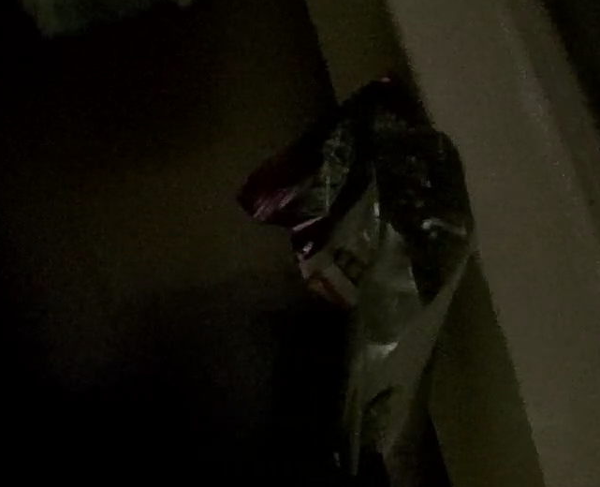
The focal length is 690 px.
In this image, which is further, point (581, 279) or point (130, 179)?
point (130, 179)

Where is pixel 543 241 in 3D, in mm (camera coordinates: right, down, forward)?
(73, -2, 202)

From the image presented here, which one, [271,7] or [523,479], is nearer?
[523,479]

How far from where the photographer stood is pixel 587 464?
7.15 inches

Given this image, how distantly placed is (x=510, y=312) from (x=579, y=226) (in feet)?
0.12

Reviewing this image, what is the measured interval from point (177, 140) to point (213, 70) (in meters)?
0.04

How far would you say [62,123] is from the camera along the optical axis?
0.29 metres

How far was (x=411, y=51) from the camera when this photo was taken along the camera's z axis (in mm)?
223

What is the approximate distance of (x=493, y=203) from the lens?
0.674ft

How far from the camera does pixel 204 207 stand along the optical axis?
28.3 cm

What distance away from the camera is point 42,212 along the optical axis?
0.28 m

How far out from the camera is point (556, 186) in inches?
8.11

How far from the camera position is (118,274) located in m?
0.27

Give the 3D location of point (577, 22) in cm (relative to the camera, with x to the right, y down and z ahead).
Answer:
(8.9, -7.5, 20.9)

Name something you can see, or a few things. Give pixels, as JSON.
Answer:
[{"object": "crumpled silver foil wrapper", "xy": [382, 229]}, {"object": "band", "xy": [457, 42]}]

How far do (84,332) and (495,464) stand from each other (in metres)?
0.16

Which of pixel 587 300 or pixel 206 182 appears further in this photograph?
pixel 206 182

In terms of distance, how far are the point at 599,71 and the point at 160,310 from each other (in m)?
0.18
